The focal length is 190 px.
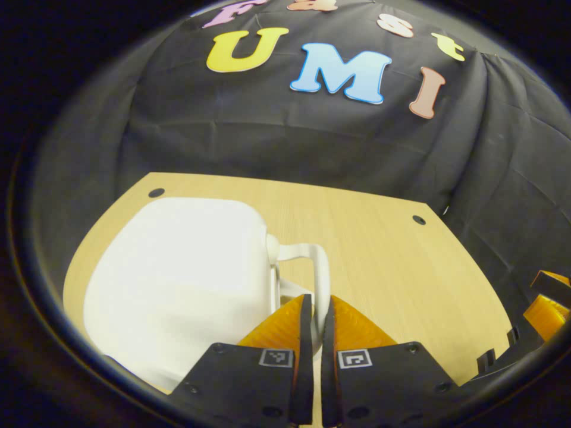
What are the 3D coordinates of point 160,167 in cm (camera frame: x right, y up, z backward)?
(-71.2, 29.0, -86.7)

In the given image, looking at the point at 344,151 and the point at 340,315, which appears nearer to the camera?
the point at 340,315

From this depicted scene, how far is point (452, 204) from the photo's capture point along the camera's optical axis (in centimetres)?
76.5

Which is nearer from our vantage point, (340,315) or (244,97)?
(340,315)

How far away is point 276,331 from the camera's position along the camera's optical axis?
94mm

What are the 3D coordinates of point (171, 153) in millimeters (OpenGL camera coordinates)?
(-608, 356, -817)

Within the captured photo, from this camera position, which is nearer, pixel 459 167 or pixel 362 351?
pixel 362 351

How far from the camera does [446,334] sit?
0.191 metres

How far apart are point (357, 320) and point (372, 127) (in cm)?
84.0

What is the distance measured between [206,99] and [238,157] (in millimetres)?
374

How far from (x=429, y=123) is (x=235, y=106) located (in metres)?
0.880

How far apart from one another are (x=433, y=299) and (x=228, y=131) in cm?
97.7

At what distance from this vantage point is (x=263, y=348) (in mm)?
73

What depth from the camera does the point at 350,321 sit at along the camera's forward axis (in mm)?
101

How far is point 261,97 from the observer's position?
0.667m

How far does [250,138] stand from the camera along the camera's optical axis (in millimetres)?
772

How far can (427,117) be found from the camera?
0.571m
